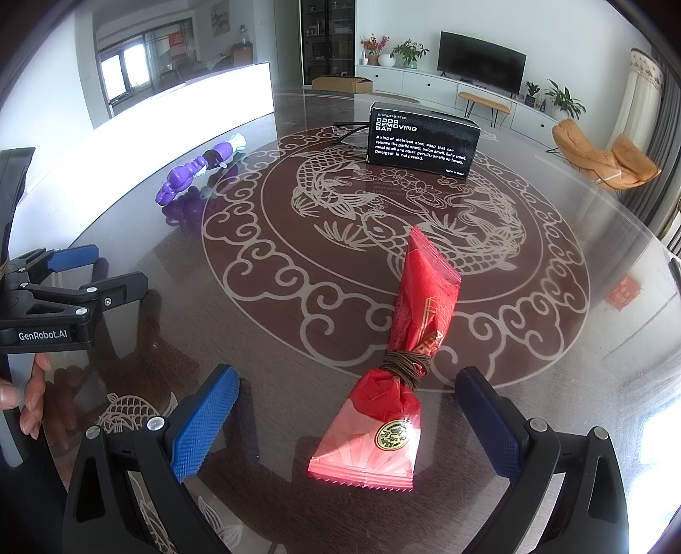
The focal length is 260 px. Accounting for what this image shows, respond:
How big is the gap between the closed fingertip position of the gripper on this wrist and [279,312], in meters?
0.048

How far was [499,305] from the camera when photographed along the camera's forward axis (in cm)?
14.6

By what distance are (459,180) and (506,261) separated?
0.372 feet

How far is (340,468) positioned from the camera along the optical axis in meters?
0.079

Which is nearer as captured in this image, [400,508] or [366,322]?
[400,508]

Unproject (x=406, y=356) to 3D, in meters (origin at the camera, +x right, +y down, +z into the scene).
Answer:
(0.025, 0.026, 0.105)

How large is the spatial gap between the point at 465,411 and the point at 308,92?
70.9cm

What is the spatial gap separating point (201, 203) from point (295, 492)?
9.46 inches

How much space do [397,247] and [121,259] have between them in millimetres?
241

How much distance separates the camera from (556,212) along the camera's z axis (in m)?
0.219

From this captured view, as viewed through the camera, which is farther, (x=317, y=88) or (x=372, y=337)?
(x=317, y=88)

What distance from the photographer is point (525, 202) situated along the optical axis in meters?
0.222

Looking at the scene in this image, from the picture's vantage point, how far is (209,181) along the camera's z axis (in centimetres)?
23.8

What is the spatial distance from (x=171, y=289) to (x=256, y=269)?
0.212 ft

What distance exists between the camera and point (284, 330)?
137mm

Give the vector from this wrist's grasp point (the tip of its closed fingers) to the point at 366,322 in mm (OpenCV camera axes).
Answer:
(10, -20, 11)

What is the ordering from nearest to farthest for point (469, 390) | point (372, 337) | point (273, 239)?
point (469, 390), point (372, 337), point (273, 239)

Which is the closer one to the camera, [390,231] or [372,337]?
[372,337]

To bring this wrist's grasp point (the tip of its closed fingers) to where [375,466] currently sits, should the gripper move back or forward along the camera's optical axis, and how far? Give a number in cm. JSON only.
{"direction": "back", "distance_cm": 5.1}

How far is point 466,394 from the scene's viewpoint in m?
0.099

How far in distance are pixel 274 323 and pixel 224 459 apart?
0.253ft

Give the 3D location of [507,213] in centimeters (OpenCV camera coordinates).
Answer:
(15.3, -7.5, 20.6)

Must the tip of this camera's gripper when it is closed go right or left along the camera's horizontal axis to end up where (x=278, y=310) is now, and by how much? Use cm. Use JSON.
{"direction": "left", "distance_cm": 3.9}

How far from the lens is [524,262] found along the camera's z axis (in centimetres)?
16.8

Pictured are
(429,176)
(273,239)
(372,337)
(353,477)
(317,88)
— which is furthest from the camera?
(317,88)

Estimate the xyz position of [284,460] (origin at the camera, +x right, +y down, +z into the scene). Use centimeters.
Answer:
(-2.7, 7.5, 9.8)

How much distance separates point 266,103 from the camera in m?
0.370
